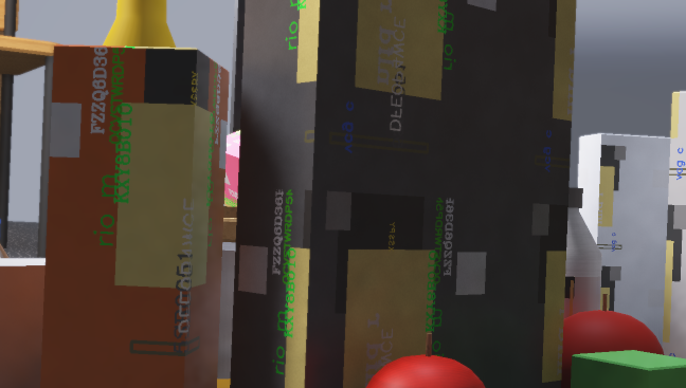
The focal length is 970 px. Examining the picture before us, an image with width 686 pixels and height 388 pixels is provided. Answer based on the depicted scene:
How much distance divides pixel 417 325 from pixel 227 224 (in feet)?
0.595

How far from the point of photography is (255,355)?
0.455 metres

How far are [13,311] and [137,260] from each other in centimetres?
10.1

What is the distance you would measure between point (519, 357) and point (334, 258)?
0.481ft

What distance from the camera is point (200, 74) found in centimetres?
44.7

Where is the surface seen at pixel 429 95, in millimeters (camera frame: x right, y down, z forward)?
(42, -48, 477)

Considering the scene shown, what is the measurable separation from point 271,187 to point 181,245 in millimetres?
50

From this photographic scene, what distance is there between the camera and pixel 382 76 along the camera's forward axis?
456 millimetres

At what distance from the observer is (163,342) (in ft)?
1.434

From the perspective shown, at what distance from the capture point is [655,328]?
0.751 m

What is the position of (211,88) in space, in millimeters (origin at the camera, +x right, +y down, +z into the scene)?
(-64, -51, 468)

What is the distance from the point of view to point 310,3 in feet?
1.427

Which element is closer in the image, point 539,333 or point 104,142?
point 104,142

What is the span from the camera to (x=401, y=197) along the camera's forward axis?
465mm

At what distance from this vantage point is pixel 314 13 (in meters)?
0.432

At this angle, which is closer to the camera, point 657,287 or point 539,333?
point 539,333

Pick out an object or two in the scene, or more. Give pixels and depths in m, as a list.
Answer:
- box (132, 254): 0.439 m
